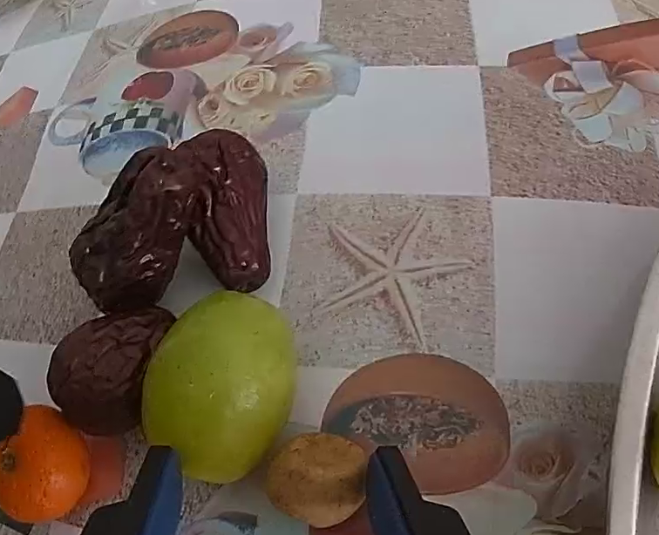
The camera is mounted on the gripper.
In three-dimensional space, how far apart are the green fruit near (220,382) and the surface at (530,217)? About 10.7 cm.
Camera distance of the green fruit near (220,382)? About 11.9 cm.
The surface at (630,44) and the surface at (601,208): distance? About 8.4 cm.
I need the actual distance from the surface at (514,188) to the surface at (77,455), not the on-screen one. About 15.7 cm.
